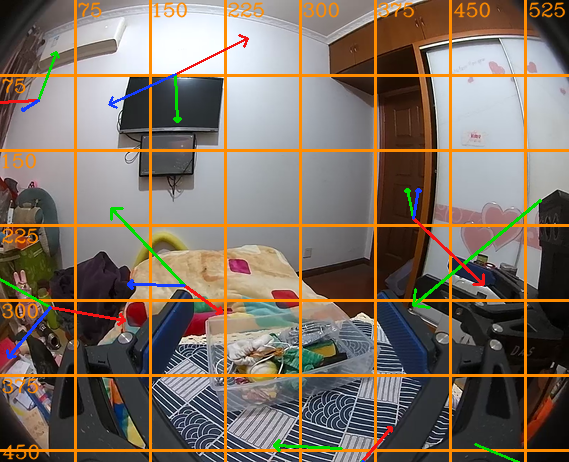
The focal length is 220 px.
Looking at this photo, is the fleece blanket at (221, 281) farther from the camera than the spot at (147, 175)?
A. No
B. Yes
A
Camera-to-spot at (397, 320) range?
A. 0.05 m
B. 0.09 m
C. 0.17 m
B
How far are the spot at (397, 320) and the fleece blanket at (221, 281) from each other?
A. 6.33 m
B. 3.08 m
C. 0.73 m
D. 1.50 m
C
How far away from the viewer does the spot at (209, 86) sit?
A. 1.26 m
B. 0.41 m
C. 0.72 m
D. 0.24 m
A
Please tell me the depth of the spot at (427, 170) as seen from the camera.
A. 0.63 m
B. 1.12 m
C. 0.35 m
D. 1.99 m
B
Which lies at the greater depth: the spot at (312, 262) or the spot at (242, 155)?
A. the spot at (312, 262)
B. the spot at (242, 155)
A
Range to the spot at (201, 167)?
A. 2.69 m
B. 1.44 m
B
